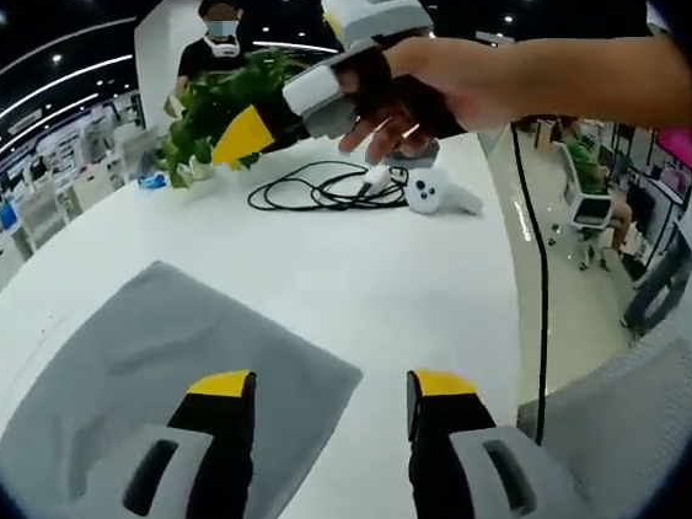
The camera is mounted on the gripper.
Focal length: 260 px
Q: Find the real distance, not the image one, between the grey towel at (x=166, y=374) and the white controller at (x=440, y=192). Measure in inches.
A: It comes to 17.4 inches.
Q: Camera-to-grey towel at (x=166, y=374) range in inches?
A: It's roughly 7.6 inches from the lens.
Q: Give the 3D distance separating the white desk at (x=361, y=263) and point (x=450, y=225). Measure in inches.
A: I'd say 6.6 inches.
